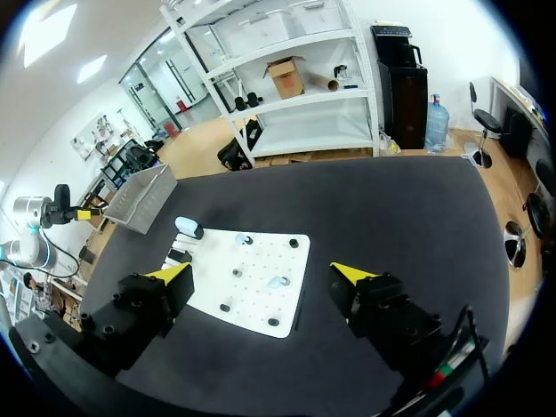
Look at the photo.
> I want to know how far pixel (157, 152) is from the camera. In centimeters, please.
That's 352.9cm.
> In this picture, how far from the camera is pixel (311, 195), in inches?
Close to 13.6in.
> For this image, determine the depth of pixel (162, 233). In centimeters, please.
Somewhere near 42.7cm.
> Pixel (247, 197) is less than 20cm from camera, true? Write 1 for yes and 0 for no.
0
